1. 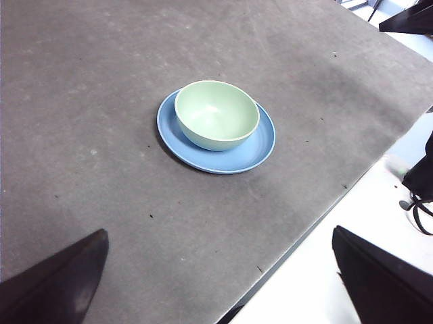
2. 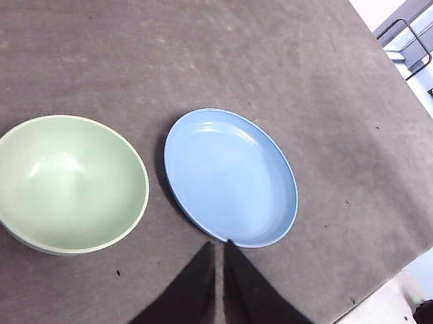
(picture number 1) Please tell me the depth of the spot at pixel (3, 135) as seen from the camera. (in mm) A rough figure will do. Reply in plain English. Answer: Depth: 440 mm.
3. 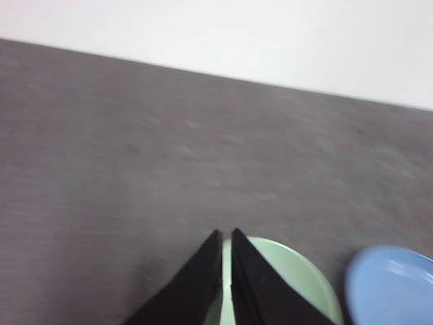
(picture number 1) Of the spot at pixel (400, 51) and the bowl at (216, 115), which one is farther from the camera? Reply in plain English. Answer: It would be the spot at pixel (400, 51).
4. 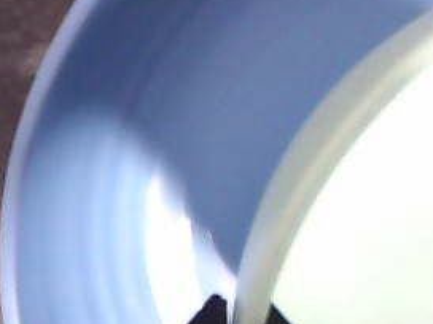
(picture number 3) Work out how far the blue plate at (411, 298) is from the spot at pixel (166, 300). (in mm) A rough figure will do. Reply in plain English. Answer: I'd say 463 mm.
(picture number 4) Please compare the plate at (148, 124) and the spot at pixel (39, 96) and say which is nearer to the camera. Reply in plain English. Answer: The spot at pixel (39, 96) sits closer.
